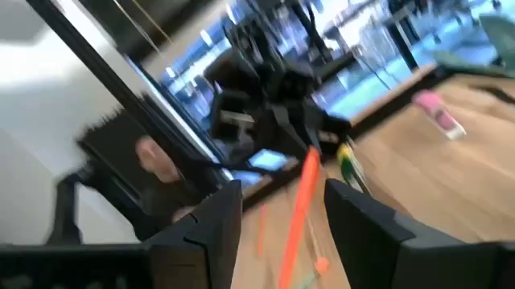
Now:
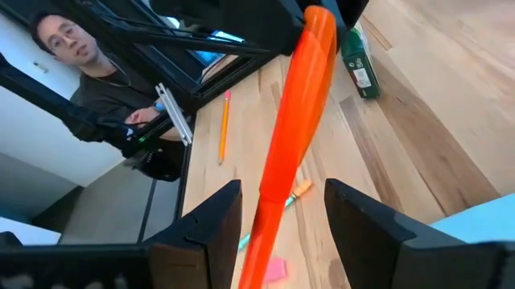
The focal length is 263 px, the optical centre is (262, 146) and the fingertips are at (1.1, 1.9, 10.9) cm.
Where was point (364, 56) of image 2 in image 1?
[356, 175]
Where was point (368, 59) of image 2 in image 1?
[360, 177]
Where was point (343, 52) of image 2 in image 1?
[342, 173]
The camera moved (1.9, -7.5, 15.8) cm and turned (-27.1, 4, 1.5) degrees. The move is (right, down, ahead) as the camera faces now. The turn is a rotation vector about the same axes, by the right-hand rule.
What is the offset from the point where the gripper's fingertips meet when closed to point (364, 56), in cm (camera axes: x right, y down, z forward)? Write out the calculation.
Same point in image 1: (356, 175)
Lens distortion: small
With the camera's turn undone = (356, 175) rotated by (27.1, -4, -1.5) degrees = (340, 44)
Shift in x = 340 - 364 = -24 px
Pixels from centre = 340 - 262 = 78 px
Depth = (focal length * move right - pixels from centre * move ahead) / shift = (263 * 1.9 - 78 * 15.8) / (-24) = (499.7 - 1232.4) / (-24) = -732.7 / (-24) = 30.5 cm
Right of the camera ≈ 12.0 cm
Down from the camera ≈ -10.5 cm
From the fingertips = (right, down, depth) - fingertips = (12.0, -10.5, 30.5) - (1.1, 1.9, 10.9) = (10.9, -12.4, 19.6) cm
Between the fingers? no
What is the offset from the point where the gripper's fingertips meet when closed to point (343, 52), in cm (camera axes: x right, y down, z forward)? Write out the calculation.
Same point in image 1: (342, 173)
Lens distortion: small
With the camera's turn undone = (342, 173) rotated by (27.1, -4, -1.5) degrees = (326, 42)
Shift in x = 326 - 343 = -17 px
Pixels from centre = 326 - 262 = 64 px
Depth = (focal length * move right - pixels from centre * move ahead) / shift = (263 * 1.9 - 64 * 15.8) / (-17) = (499.7 - 1011.2) / (-17) = -511.5 / (-17) = 30.1 cm
Right of the camera = (x - centre x) * depth / focal length = (343 - 262) * 30.1 / 263 = 9.3 cm
Down from the camera = (y - centre y) * depth / focal length = (52 - 146) * 30.1 / 263 = -10.8 cm
From the fingertips = (right, down, depth) - fingertips = (9.3, -10.8, 30.1) - (1.1, 1.9, 10.9) = (8.2, -12.7, 19.2) cm
Between the fingers? no
